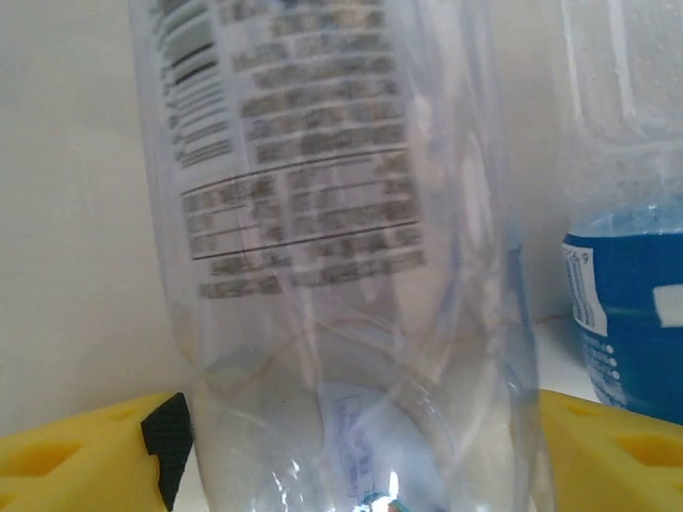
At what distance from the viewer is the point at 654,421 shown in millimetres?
72

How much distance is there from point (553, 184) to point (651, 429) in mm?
61

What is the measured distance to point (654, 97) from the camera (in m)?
0.11

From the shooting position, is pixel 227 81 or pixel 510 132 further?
pixel 510 132

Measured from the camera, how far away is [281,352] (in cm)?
8.6

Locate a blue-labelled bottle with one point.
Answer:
(630, 309)

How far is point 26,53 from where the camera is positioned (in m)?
0.08

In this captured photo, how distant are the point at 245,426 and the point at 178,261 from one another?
37 mm

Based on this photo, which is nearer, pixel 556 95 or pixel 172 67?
pixel 172 67

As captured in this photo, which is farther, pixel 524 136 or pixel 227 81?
pixel 524 136

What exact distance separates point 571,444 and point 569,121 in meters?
0.08

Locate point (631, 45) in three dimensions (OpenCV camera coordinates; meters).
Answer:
(0.077, -0.056, 0.111)

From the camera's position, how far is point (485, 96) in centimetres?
10.2

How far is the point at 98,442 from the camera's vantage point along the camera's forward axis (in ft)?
0.22

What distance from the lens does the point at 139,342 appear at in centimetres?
9.0

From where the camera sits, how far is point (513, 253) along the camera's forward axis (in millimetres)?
105

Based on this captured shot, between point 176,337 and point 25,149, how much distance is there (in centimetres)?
4.9

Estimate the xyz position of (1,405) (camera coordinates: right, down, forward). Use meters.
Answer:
(-0.070, 0.031, 0.085)
